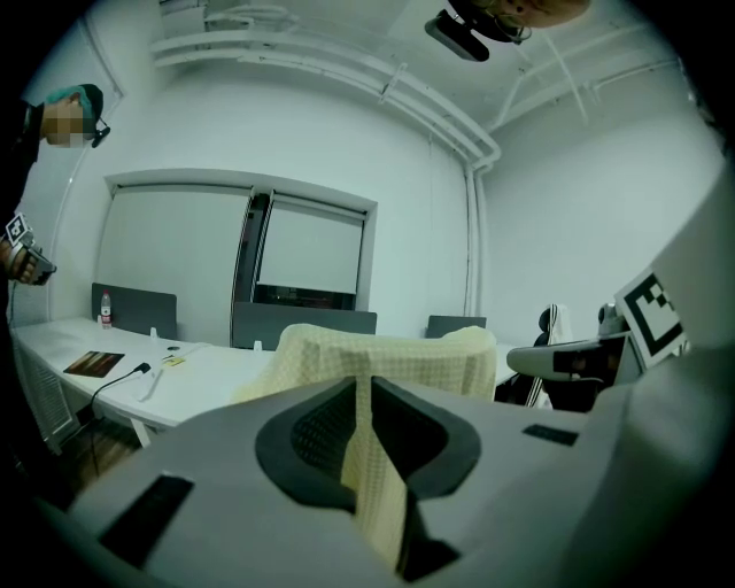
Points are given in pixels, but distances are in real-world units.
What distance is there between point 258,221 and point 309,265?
1.523 feet

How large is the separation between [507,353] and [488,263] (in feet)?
3.043

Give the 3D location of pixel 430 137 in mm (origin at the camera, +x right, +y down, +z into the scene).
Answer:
(643, -1598, 1350)

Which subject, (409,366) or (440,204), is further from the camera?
(440,204)

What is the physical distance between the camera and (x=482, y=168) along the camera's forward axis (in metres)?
1.512

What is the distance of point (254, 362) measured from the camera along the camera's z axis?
2.182ft

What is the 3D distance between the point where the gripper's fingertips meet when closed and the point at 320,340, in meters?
0.060

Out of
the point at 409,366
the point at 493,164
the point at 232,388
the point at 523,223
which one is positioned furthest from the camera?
the point at 493,164

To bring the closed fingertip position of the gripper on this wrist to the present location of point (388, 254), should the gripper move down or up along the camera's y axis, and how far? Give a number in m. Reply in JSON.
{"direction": "up", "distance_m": 0.328}

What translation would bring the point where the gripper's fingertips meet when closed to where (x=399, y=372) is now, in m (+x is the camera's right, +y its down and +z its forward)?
(0.019, 0.013, 0.027)

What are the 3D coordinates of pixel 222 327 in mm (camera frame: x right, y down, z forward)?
(-879, 207, 868)

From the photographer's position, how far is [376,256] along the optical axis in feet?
3.724

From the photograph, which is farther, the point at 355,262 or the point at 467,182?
the point at 467,182

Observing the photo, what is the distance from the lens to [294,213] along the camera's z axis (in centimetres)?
108.1

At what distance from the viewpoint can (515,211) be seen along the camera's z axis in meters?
1.344

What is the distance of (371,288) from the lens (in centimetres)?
112.5

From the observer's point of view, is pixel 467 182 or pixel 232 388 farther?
pixel 467 182

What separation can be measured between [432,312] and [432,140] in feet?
5.735

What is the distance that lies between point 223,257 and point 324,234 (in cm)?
67.7

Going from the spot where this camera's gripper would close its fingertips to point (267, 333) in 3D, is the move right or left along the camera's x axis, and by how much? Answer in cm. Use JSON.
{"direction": "left", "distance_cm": 52.2}

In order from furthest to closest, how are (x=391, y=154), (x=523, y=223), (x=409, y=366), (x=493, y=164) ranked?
(x=493, y=164)
(x=523, y=223)
(x=391, y=154)
(x=409, y=366)

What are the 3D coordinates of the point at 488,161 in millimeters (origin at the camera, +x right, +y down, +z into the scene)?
(1281, -1400, 1336)

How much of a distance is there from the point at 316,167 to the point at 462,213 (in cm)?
141.2

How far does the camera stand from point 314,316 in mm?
907

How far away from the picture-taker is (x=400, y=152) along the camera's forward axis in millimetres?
1220

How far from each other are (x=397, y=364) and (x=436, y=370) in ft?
0.113

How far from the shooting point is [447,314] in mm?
1437
